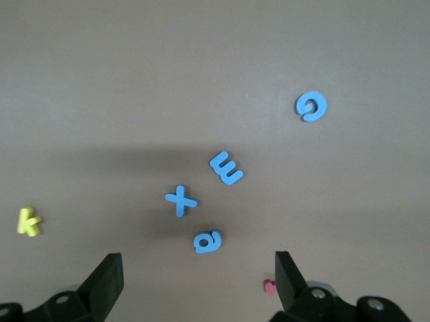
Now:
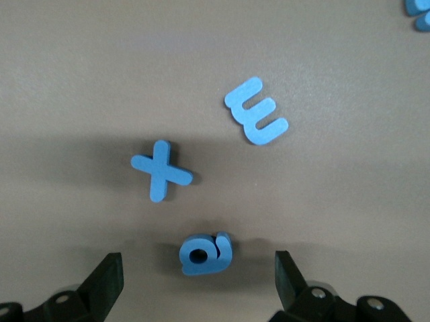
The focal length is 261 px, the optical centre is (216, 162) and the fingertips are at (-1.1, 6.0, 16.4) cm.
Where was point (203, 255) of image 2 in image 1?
[206, 242]
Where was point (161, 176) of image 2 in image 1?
[181, 203]
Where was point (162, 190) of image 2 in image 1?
[182, 210]
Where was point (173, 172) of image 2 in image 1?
[187, 200]
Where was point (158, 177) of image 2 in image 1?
[179, 204]
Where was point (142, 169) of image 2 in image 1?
[171, 200]
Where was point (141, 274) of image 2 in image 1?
[173, 252]
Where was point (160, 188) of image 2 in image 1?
[181, 209]
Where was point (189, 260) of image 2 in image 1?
[199, 245]
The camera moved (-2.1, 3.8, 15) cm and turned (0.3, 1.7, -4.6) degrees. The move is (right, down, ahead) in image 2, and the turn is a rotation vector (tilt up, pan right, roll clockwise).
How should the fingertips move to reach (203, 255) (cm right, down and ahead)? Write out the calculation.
In image 1: (206, 242)
Lens distortion: small
Corrected for the turn = (206, 242) rotated by (-0.3, -1.7, 4.6) degrees = (192, 242)
Shift in y = 242 - 255 = -13 px
Pixels from centre = 242 - 162 = 80 px
Depth = (focal length × move down - pixels from centre × move ahead) / shift = (261 × 3.8 - 80 × 15) / (-13) = (991.8 - 1200) / (-13) = -208.2 / (-13) = 16.0 cm
Right of the camera = (x - centre x) × depth / focal length = (203 - 216) × 16.0 / 261 = -0.8 cm
Down from the camera = (y - centre y) × depth / focal length = (255 - 162) × 16.0 / 261 = 5.7 cm
From the fingertips = (right, down, depth) - fingertips = (-0.8, 5.7, 16.0) - (-1.1, 6.0, 16.4) = (0.3, -0.3, -0.4) cm
If I closed now, would that point be between the fingertips? yes
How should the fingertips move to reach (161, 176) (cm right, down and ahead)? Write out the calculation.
In image 1: (181, 203)
Lens distortion: small
Corrected for the turn = (181, 203) rotated by (-0.3, -1.7, 4.6) degrees = (170, 201)
Shift in y = 201 - 176 = 25 px
Pixels from centre = 201 - 162 = 39 px
Depth = (focal length × move down - pixels from centre × move ahead) / shift = (261 × 3.8 - 39 × 15) / 25 = (991.8 - 585) / 25 = 406.8 / 25 = 16.3 cm
Right of the camera = (x - centre x) × depth / focal length = (161 - 216) × 16.3 / 261 = -3.4 cm
Down from the camera = (y - centre y) × depth / focal length = (176 - 162) × 16.3 / 261 = 0.9 cm
From the fingertips = (right, down, depth) - fingertips = (-3.4, 0.9, 16.3) - (-1.1, 6.0, 16.4) = (-2.3, -5.1, -0.1) cm
If I closed now, would that point be between the fingertips? no
